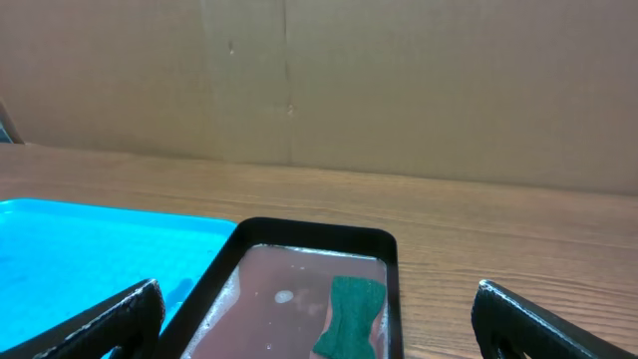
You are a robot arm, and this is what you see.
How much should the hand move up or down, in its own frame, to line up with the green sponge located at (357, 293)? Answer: down by 18.1 cm
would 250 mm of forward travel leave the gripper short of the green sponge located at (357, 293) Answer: no
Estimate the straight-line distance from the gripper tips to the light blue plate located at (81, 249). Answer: 43.4 cm
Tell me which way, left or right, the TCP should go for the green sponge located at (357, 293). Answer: right
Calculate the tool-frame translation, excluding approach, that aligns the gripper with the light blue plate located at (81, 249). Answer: left by 30.0 cm / down by 18.0 cm
